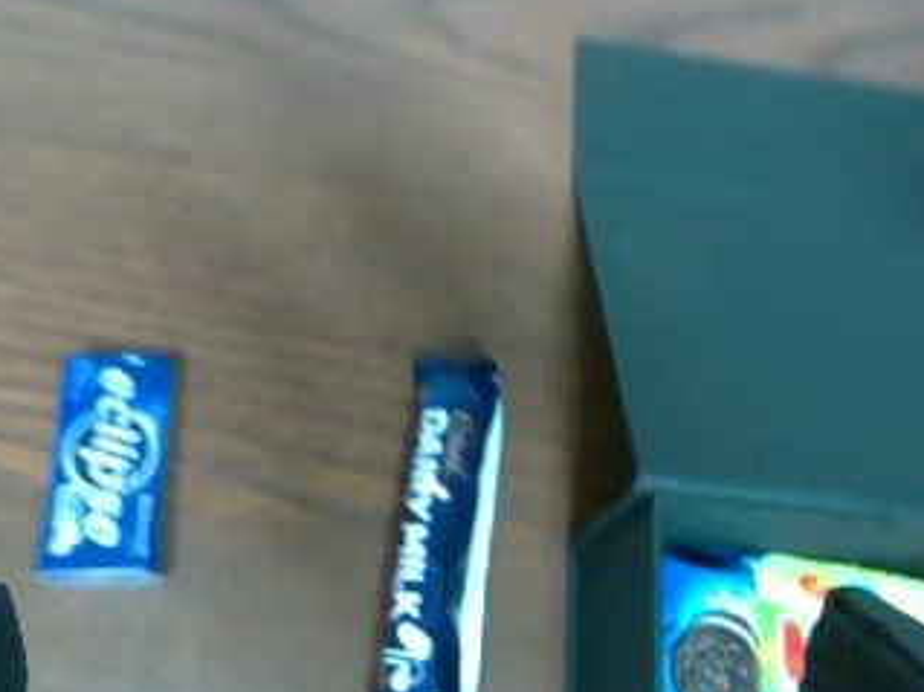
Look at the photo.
Which image direction, left or right, takes a centred tool away from the small blue Eclipse packet seen at <105, 461>?
=> right
If the small blue Eclipse packet seen at <105, 461> is pushed straight away from the blue Dairy Milk bar, which way does the small blue Eclipse packet seen at <105, 461> slide in the image, left or right?
=> left
Scrolling through this picture from its upper end, which of the small blue Eclipse packet seen at <105, 461> or the blue Dairy Milk bar do you come across first?
=> the small blue Eclipse packet
